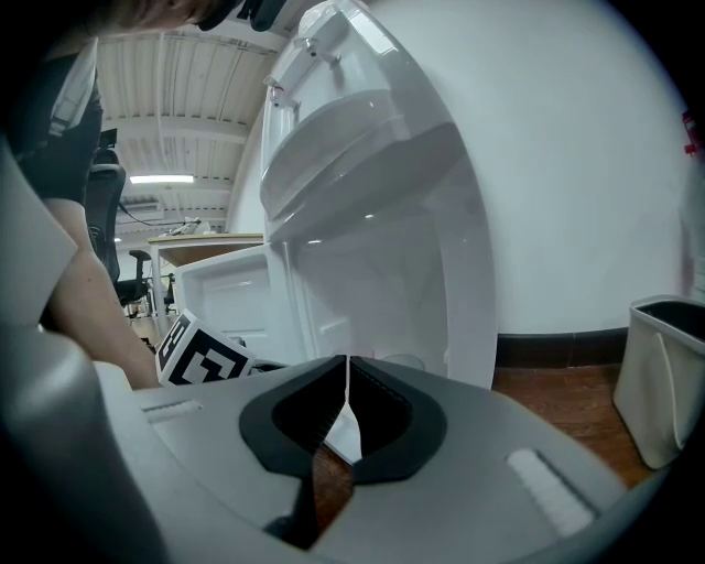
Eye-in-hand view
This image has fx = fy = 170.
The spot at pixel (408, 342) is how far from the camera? 33.0cm
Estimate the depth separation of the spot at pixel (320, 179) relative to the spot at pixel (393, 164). 3.2cm
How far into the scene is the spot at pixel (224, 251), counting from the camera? 122.2cm
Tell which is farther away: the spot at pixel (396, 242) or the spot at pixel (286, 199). the spot at pixel (396, 242)
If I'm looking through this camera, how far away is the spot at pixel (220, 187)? 296.9cm
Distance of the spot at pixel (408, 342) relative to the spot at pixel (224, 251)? 154.1cm
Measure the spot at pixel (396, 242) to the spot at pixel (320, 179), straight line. 21.8cm
